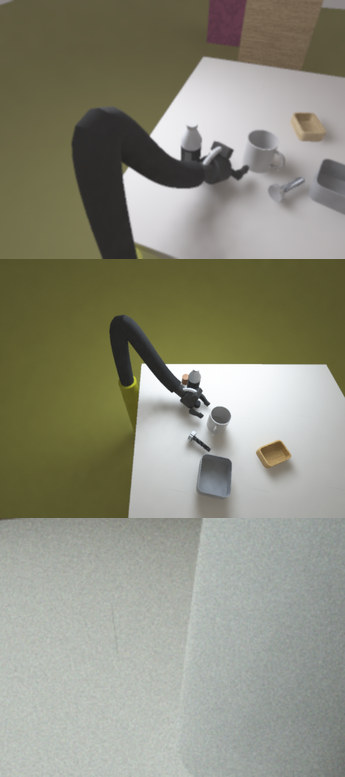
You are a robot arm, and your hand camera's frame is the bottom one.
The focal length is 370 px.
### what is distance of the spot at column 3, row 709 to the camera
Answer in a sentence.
The estimated depth of the spot at column 3, row 709 from the camera is 152 mm.

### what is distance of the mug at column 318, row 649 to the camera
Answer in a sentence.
The estimated depth of the mug at column 318, row 649 from the camera is 79 mm.

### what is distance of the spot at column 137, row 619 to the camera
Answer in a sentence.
The estimated depth of the spot at column 137, row 619 from the camera is 245 mm.

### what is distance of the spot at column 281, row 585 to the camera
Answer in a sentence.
The estimated depth of the spot at column 281, row 585 from the camera is 79 mm.

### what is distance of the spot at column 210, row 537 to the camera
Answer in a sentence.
The estimated depth of the spot at column 210, row 537 from the camera is 96 mm.

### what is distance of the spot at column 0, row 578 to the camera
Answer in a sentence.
The estimated depth of the spot at column 0, row 578 from the camera is 313 mm.

